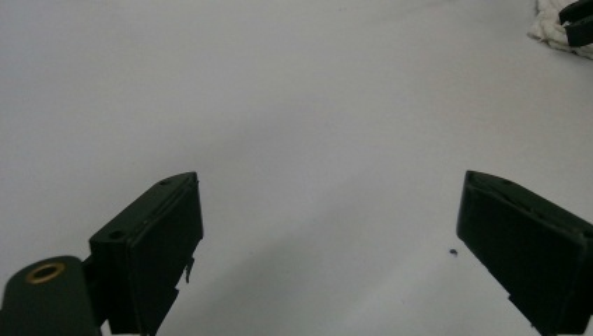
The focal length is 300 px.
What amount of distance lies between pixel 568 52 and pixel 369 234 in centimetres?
30.7

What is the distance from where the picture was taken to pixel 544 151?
208mm

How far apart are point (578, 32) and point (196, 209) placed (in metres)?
0.365

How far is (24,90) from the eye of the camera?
19.3cm

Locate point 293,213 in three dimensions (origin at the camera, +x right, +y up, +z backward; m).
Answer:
(-0.002, -0.024, -0.160)

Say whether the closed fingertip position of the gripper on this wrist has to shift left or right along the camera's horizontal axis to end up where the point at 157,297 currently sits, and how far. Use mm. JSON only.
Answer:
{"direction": "left", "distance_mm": 42}

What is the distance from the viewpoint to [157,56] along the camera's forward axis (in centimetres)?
22.8

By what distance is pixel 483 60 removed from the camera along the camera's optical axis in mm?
272

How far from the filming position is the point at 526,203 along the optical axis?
0.235ft

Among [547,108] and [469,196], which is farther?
[547,108]

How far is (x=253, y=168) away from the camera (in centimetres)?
17.5

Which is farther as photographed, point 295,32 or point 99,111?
point 295,32

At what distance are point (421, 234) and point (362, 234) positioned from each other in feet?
0.105

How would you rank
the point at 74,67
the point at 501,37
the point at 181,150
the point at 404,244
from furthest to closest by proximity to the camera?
the point at 501,37
the point at 74,67
the point at 181,150
the point at 404,244

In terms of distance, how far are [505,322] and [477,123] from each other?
13.5cm

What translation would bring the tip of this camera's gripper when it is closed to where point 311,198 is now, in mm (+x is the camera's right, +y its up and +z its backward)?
(-2, -9, -54)

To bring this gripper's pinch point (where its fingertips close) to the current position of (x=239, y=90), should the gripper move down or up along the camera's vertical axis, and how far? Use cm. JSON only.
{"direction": "up", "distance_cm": 6.2}

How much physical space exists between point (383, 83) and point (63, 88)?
225mm

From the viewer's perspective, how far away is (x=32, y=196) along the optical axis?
0.151m

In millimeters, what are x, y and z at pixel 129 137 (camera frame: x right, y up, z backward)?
(-99, 18, -179)

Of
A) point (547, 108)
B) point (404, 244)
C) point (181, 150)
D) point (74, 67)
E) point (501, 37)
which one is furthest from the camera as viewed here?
point (501, 37)

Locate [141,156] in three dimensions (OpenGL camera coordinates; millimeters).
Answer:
(-88, 7, -172)

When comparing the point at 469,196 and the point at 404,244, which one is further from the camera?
the point at 404,244

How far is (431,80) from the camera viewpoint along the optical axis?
9.64 inches

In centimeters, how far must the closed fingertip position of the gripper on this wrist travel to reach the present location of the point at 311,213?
5.1

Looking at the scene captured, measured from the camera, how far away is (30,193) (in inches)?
5.97

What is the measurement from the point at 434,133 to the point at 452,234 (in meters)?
0.076
